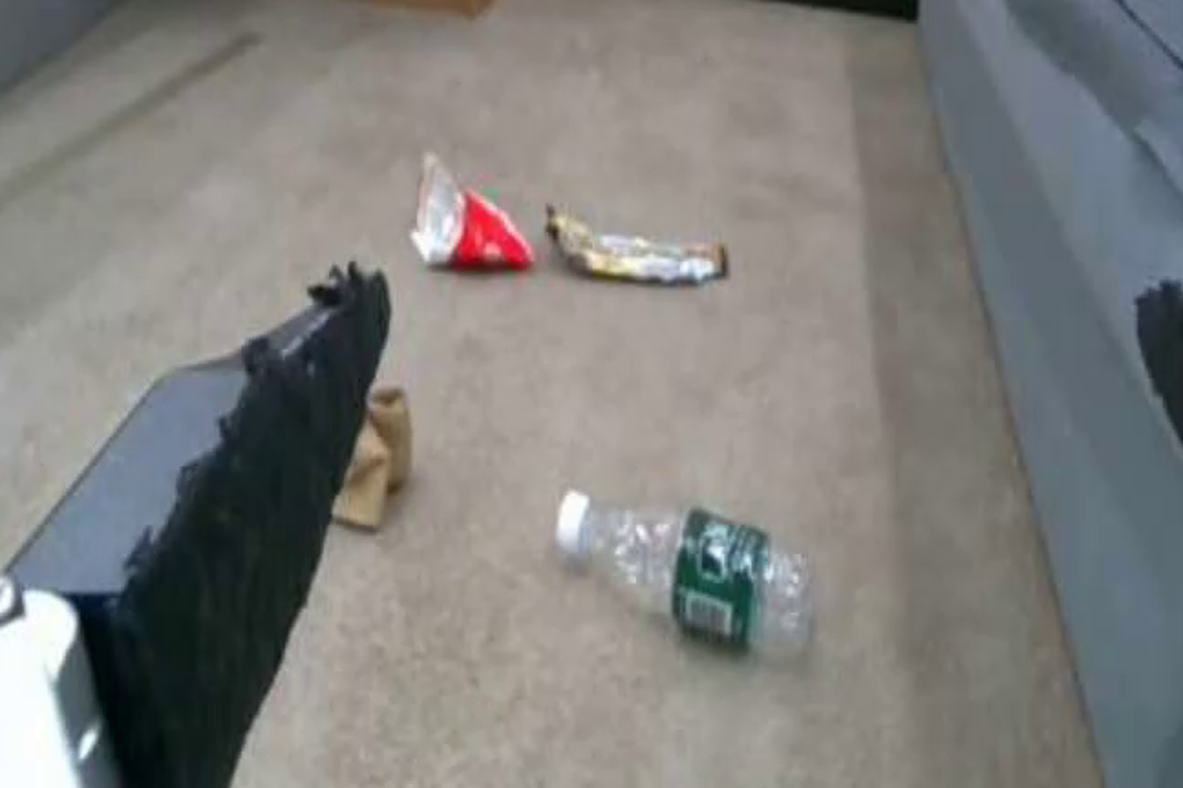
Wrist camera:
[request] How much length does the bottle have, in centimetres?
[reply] approx. 17.9 centimeters
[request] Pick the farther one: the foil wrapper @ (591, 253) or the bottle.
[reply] the foil wrapper
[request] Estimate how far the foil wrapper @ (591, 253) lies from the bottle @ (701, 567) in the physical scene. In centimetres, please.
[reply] approx. 42.4 centimeters
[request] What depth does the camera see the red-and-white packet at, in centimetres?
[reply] approx. 92.1 centimeters
